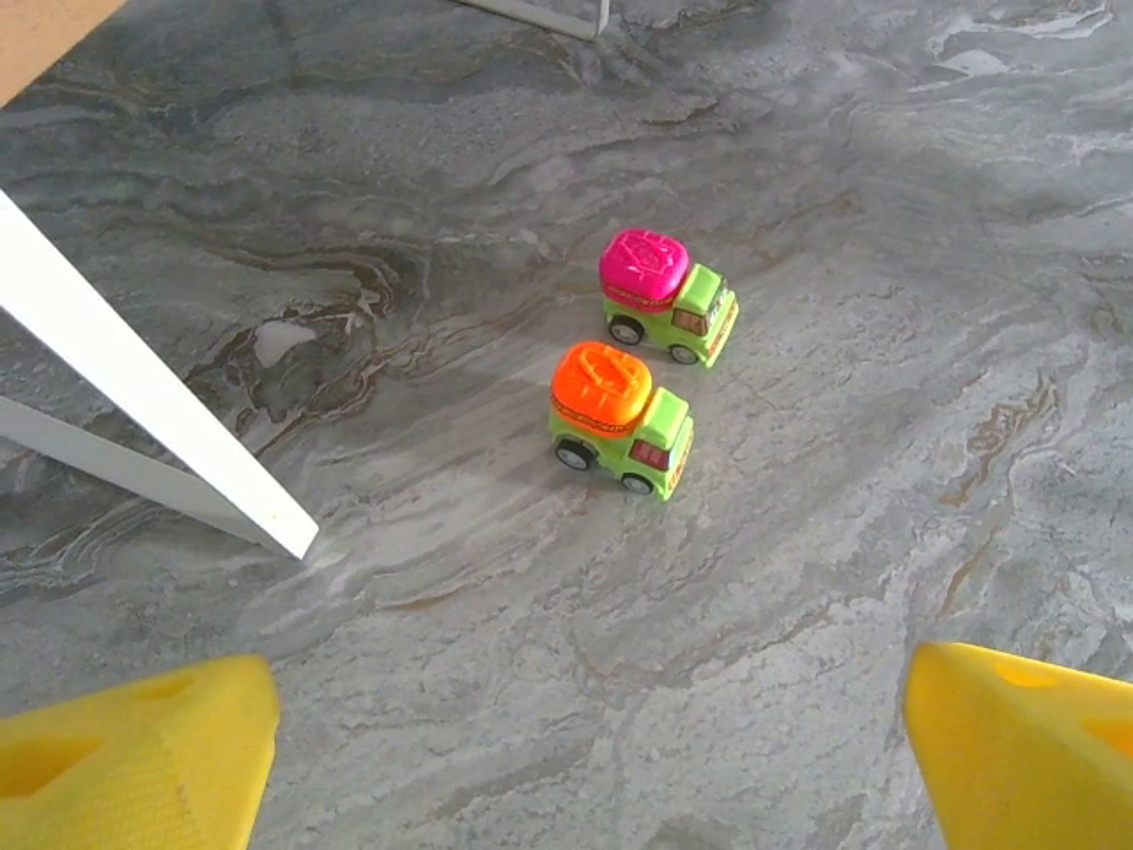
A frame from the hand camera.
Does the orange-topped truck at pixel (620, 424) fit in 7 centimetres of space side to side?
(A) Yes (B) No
A
